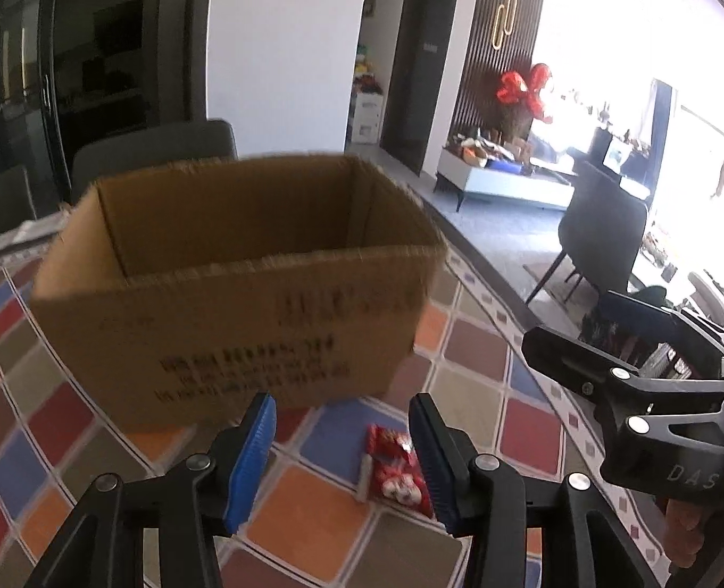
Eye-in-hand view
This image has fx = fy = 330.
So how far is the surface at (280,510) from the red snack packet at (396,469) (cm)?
8.5 centimeters.
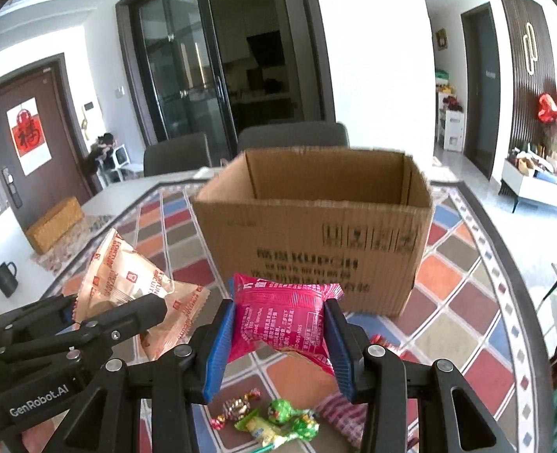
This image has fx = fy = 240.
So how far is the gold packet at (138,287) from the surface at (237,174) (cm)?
23.3 centimeters.
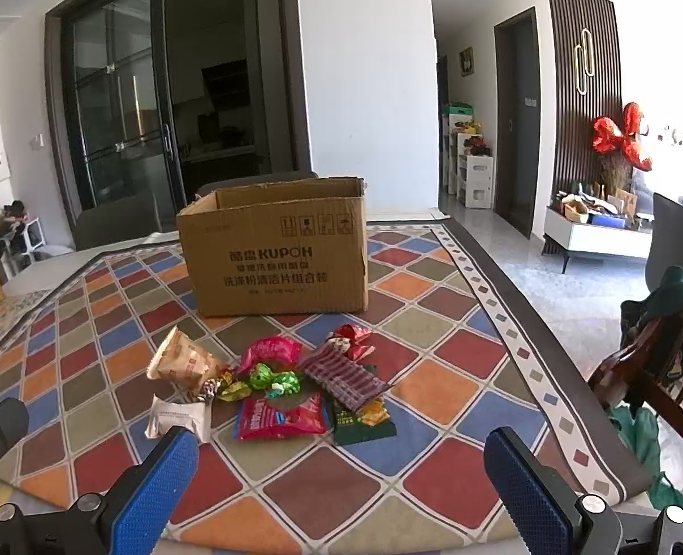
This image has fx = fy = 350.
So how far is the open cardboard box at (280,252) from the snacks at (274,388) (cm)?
17.2 centimeters.
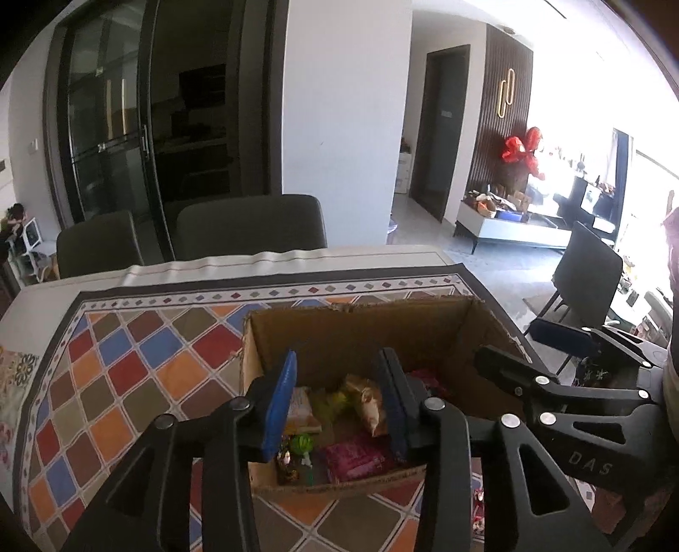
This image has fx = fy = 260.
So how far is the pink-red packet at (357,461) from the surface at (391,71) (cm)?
142.2 centimeters.
